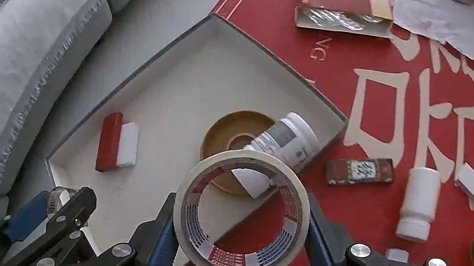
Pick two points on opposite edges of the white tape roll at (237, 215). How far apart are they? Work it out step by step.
Real span ≈ 5.0 cm
Opposite edges: (174, 206), (308, 226)
Span in the image = √((308 − 174)² + (226 − 206)²) = 135 px
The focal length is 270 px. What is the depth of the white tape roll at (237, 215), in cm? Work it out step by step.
Distance from the camera = focal length × real span ÷ span in the image = 270 × 5.0 ÷ 135 = 10.0 cm
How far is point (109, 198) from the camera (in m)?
0.27
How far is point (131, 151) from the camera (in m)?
0.27
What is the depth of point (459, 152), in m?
0.22
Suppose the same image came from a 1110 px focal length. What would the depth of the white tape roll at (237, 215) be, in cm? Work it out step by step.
Distance from the camera = focal length × real span ÷ span in the image = 1110 × 5.0 ÷ 135 = 41.1 cm
